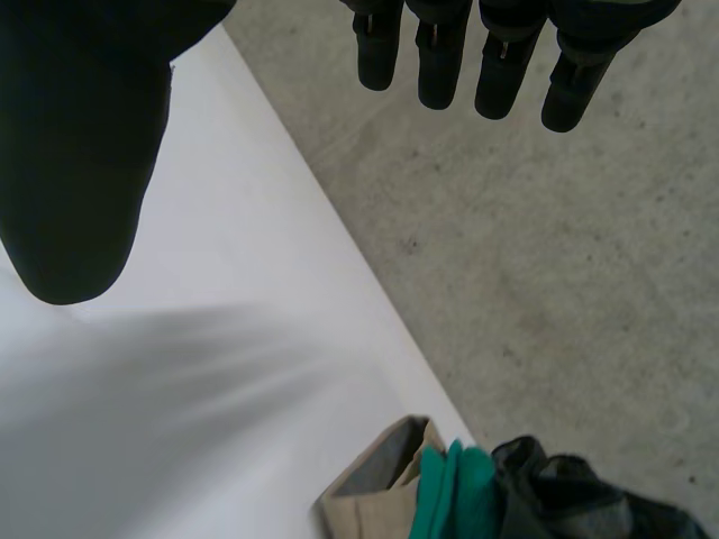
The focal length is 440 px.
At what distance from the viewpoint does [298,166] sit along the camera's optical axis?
2.220ft

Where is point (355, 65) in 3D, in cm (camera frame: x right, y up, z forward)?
(0.0, 31.7, 69.9)

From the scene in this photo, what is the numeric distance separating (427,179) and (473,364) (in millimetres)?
276

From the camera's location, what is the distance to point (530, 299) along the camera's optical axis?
0.599m

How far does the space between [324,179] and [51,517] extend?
23.96 inches

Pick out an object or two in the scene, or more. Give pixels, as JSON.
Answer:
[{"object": "dark garment", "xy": [562, 494]}]

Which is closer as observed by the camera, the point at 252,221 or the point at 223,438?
the point at 223,438

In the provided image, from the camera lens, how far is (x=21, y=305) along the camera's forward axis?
0.193 metres

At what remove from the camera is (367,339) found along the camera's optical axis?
50.2 cm

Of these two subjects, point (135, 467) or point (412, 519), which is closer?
point (135, 467)

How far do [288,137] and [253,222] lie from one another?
1.128 ft

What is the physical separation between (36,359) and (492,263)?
0.544 m

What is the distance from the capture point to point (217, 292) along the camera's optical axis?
0.317m

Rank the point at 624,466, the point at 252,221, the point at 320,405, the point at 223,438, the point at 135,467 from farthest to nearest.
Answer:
1. the point at 624,466
2. the point at 252,221
3. the point at 320,405
4. the point at 223,438
5. the point at 135,467

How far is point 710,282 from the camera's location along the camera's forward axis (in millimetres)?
525

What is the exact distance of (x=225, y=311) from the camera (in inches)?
12.28

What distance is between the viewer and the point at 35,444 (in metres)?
0.166

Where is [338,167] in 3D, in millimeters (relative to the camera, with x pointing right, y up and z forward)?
(-27, 157, 708)
